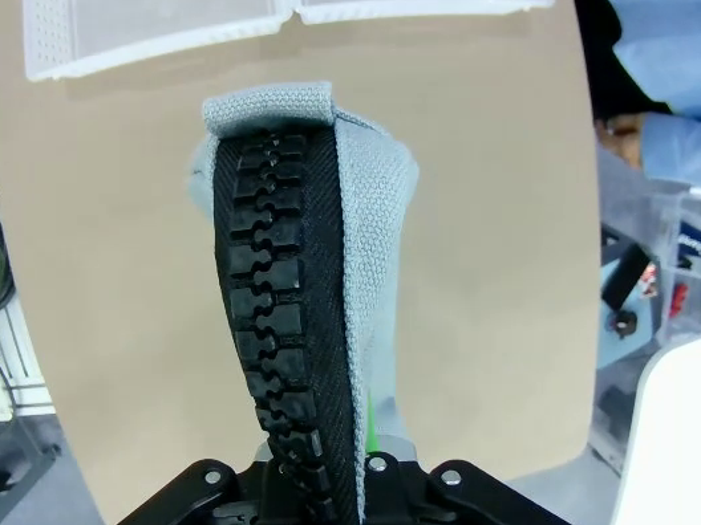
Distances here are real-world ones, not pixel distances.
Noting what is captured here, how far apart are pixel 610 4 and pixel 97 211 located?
59.7 cm

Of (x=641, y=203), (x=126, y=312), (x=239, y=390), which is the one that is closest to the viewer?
(x=126, y=312)

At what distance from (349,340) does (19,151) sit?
0.446 meters

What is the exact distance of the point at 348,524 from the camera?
0.081 m

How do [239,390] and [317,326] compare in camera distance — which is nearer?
[317,326]

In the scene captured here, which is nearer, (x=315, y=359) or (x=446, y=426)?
(x=315, y=359)

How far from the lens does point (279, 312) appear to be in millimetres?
75

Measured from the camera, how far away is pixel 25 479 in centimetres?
115.2

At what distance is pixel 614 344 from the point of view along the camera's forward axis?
1.021m

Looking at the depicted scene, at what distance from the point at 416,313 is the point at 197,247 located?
0.212m

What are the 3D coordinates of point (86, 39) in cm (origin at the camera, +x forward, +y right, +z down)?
(36.0, -23.7, -20.6)

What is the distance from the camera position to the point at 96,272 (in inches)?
16.11

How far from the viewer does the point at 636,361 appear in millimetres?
1567

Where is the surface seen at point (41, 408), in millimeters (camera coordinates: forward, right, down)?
(565, -438, 207)

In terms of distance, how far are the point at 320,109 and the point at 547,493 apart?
198.5 centimetres

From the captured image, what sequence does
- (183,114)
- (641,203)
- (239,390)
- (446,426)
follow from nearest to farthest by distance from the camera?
(183,114) → (239,390) → (446,426) → (641,203)

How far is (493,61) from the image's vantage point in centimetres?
41.0

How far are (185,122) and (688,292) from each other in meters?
1.837

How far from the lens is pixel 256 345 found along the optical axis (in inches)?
2.99

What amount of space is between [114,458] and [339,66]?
45.8cm

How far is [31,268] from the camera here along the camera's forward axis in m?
0.399

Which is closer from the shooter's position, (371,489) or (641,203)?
(371,489)

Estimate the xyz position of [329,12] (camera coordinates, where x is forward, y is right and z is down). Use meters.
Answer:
(0.342, -0.015, -0.195)
